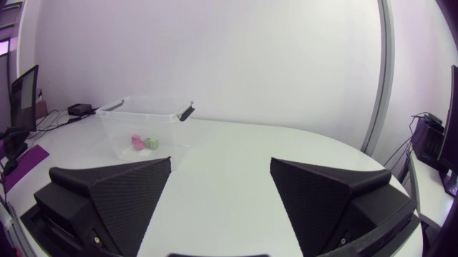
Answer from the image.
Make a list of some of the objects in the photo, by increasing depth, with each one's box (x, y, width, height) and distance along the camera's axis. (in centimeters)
clear plastic bin: [96, 96, 98, 75], 35.5 cm
green block: [143, 138, 16, 11], 41.0 cm
pink block: [133, 141, 11, 9], 42.5 cm

